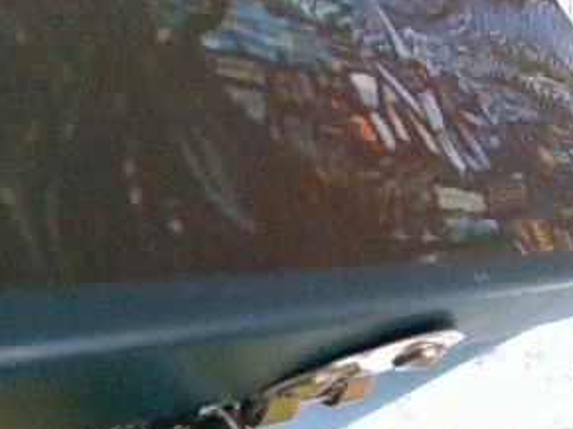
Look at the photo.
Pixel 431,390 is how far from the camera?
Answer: Roughly 294 mm.
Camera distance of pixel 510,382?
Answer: Its depth is about 344 mm.
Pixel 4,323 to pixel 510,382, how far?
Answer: Approximately 325 mm.
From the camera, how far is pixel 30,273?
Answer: It's roughly 50 mm from the lens.
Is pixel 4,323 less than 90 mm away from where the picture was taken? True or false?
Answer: true
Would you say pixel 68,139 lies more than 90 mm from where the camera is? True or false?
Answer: false
